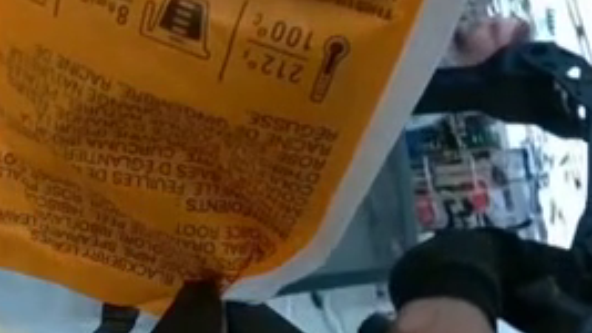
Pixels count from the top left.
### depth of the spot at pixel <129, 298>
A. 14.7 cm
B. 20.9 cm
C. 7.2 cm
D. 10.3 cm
D

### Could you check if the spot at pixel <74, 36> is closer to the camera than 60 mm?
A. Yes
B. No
B

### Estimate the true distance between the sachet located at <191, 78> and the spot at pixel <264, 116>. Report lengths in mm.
10 mm.

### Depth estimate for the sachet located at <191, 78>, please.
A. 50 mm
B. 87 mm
B

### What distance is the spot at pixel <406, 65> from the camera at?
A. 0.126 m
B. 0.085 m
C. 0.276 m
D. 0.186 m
B

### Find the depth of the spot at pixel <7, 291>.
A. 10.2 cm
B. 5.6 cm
A

